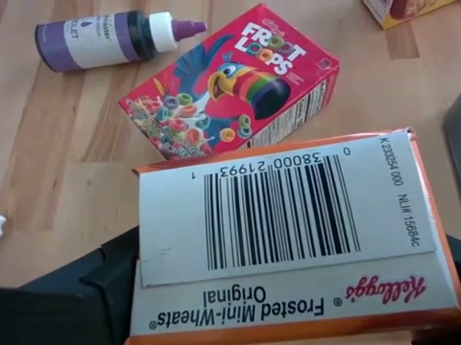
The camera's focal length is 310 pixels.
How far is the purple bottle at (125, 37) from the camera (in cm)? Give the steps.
True size ≈ 12.0 cm
Edge pixels: (37, 50), (205, 26)
Size in pixels = sqrt((205 - 37)^2 + (50 - 26)^2) = 170 px
Distance = focal length * true size / size in pixels = 310 * 12.0 / 170 = 21.9 cm
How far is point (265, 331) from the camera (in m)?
0.06
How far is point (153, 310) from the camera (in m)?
0.07
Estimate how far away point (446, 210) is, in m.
0.19
